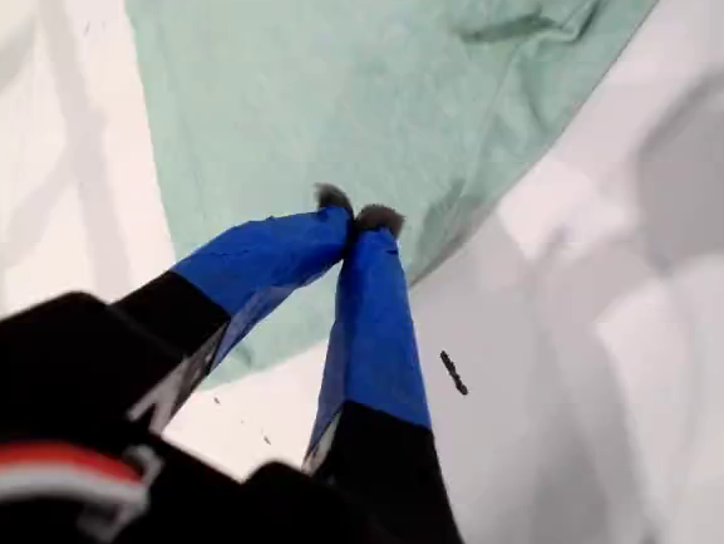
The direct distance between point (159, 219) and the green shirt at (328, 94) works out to 15.8cm.
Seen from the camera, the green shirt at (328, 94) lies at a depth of 35.3cm.
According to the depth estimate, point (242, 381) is 33.9cm from the camera.
